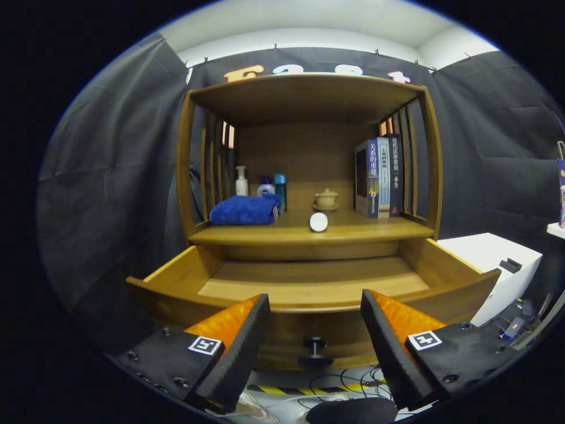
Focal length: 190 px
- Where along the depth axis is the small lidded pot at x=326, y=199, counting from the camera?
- approximately 62.1 cm
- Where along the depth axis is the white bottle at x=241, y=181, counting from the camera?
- approximately 69.5 cm
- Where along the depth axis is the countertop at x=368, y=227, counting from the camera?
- approximately 40.6 cm
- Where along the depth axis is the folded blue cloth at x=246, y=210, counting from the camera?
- approximately 49.6 cm
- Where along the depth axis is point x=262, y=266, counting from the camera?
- approximately 49.5 cm
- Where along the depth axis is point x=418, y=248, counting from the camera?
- approximately 36.4 cm
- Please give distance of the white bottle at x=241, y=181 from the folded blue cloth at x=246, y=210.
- approximately 24.3 cm
